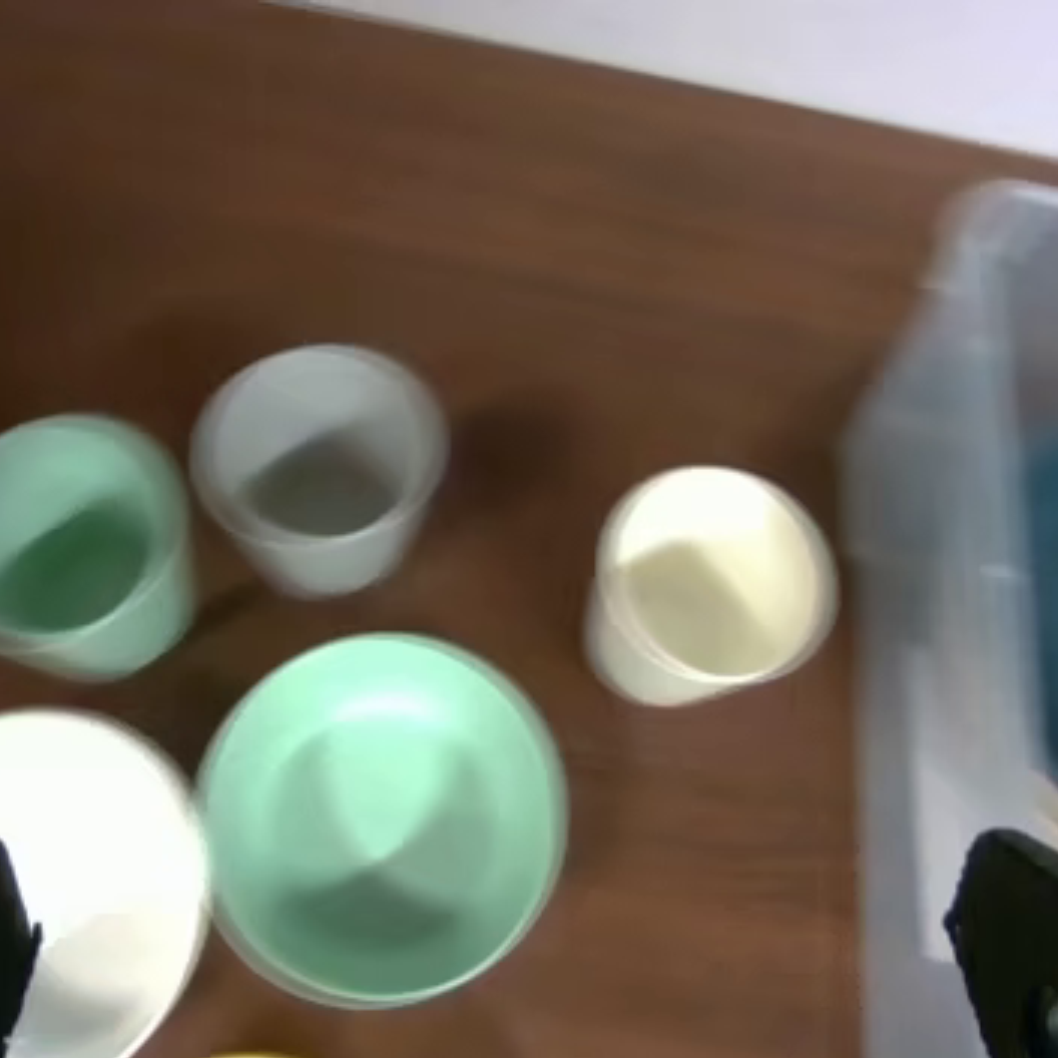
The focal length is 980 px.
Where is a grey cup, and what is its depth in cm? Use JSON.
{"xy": [323, 425], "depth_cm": 38.6}
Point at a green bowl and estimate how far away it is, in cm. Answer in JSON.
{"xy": [383, 779], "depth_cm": 37.4}
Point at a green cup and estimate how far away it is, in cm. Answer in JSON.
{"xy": [55, 557], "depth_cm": 37.8}
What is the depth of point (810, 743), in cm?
40.0
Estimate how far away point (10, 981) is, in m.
0.09
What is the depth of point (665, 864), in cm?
37.5
